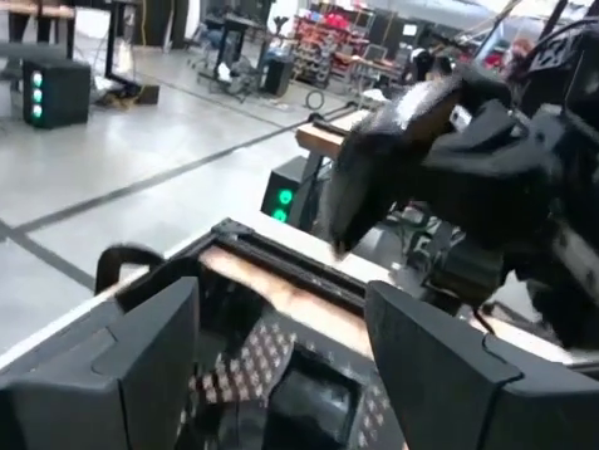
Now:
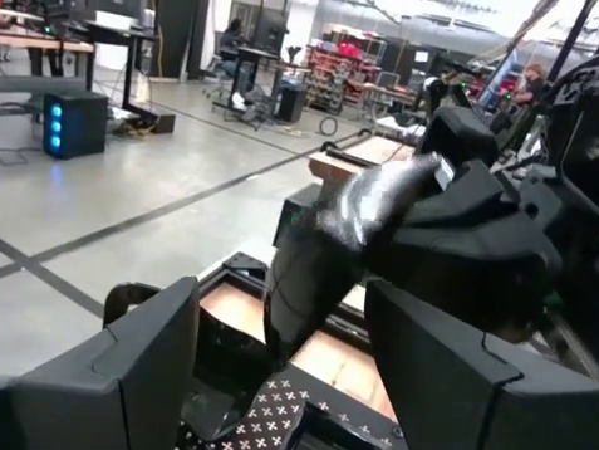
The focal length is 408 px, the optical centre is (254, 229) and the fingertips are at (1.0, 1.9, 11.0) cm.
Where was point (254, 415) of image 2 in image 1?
[247, 354]
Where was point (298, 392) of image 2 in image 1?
[287, 335]
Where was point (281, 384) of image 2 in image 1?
[272, 328]
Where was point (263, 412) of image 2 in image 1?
[255, 352]
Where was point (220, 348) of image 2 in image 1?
[211, 301]
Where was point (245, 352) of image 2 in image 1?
[236, 303]
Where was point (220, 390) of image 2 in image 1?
[214, 333]
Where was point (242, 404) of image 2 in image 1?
[236, 344]
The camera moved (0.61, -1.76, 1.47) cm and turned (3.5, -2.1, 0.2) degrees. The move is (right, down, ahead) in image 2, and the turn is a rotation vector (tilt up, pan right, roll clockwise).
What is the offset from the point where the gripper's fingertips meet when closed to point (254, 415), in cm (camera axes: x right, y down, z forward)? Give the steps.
In image 1: (247, 354)
Lens distortion: small
With the camera's turn undone = (247, 354) rotated by (-3.5, 2.1, -0.2) degrees = (262, 382)
Disparity in y = 382 - 415 = -33 px
Pixels from centre = 382 - 229 = 153 px
Depth = (focal length * move down - pixels from centre * move ahead) / disparity = (408 * (-1.76) - 153 * 1.47) / (-33) = (-718.08 - 224.91) / (-33) = -942.99 / (-33) = 28.6 cm
Right of the camera = (x - centre x) * depth / focal length = (254 - 254) * 28.6 / 408 = 0.0 cm
Down from the camera = (y - centre y) * depth / focal length = (415 - 229) * 28.6 / 408 = 13.0 cm
Offset = (right, down, depth) - fingertips = (0.0, 13.0, 28.6) - (1.0, 1.9, 11.0) = (-1.0, 11.1, 17.6) cm
Is that point where the fingertips would close? no
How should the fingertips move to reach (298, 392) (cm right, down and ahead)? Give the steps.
In image 1: (287, 335)
Lens distortion: small
With the camera's turn undone = (287, 335) rotated by (-3.5, 2.1, -0.2) degrees = (303, 362)
Disparity in y = 362 - 392 = -30 px
Pixels from centre = 362 - 229 = 133 px
Depth = (focal length * move down - pixels from centre * move ahead) / disparity = (408 * (-1.76) - 133 * 1.47) / (-30) = (-718.08 - 195.51) / (-30) = -913.59 / (-30) = 30.5 cm
Right of the camera = (x - centre x) * depth / focal length = (298 - 254) * 30.5 / 408 = 3.3 cm
Down from the camera = (y - centre y) * depth / focal length = (392 - 229) * 30.5 / 408 = 12.2 cm
Offset = (right, down, depth) - fingertips = (3.3, 12.2, 30.5) - (1.0, 1.9, 11.0) = (2.3, 10.3, 19.5) cm
Is that point where the fingertips would close? no
